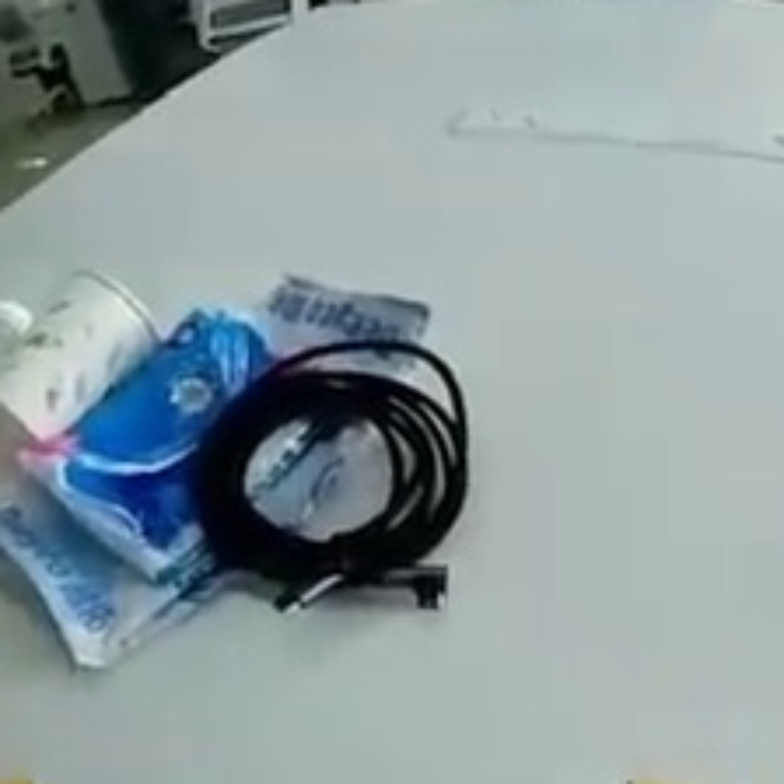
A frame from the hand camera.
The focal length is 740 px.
**Figure out the length of the white paper cup located at <92, 330>. I need it in cm. Round it. Write numbers in words.**
Eight centimetres

